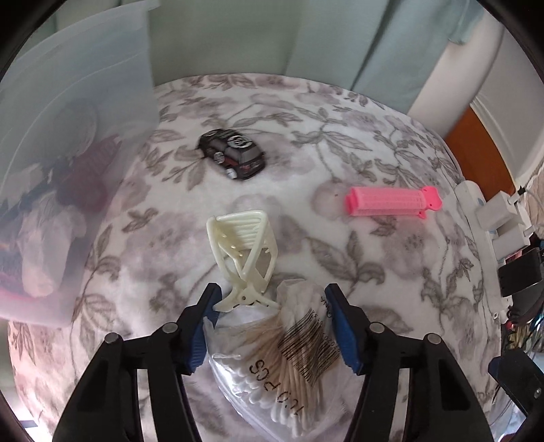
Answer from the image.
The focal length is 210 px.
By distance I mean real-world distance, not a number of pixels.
distance from point (x=371, y=162) to point (x=285, y=145) is roughly 98 mm
The picture puts point (x=240, y=111) at a depth of 223 mm.
The camera sees point (x=251, y=385) at a depth of 71 mm.
